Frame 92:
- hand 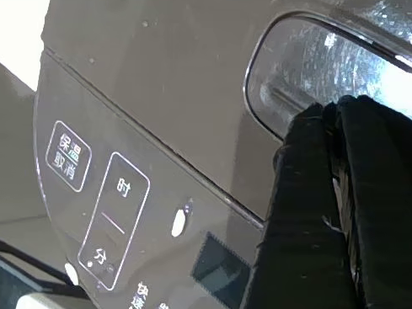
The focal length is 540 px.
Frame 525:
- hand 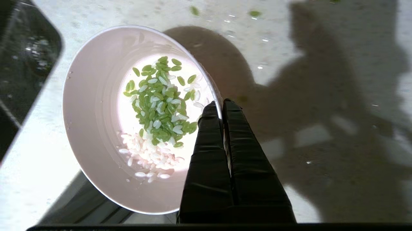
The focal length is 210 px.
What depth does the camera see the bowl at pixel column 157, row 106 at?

around 0.177 m

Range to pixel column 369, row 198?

around 0.155 m

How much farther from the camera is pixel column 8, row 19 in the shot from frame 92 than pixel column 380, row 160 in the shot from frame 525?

0.354 m

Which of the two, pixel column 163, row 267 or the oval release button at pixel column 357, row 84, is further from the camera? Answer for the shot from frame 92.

pixel column 163, row 267

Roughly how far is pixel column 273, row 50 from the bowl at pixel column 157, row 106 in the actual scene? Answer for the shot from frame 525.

around 0.104 m

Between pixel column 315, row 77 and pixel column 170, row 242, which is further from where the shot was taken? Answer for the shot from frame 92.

pixel column 170, row 242

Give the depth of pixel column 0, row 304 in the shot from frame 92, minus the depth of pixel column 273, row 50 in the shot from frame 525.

0.325 m

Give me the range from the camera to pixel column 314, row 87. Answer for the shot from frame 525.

around 0.152 m

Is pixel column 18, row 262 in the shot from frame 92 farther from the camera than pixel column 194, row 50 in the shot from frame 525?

yes

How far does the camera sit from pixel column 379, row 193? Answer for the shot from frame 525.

around 0.152 m

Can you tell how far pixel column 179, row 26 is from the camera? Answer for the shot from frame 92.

around 0.157 m

